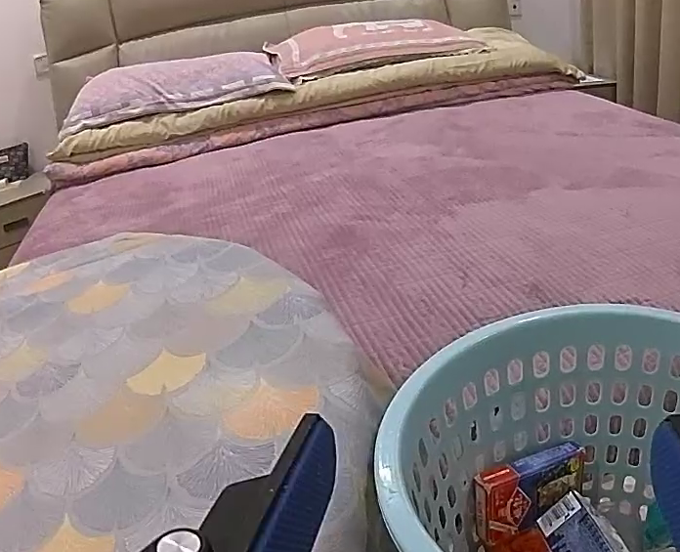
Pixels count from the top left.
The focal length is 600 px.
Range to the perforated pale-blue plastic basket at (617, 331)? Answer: 1.3 ft
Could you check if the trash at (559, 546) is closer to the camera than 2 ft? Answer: yes
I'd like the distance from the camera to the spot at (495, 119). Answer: 5.1 ft
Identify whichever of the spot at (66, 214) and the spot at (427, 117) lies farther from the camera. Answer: the spot at (427, 117)
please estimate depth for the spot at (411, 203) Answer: 3.5 ft
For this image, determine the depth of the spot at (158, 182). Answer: 4.8 ft
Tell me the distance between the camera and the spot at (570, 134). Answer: 4.5 ft
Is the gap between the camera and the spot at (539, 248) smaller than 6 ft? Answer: yes
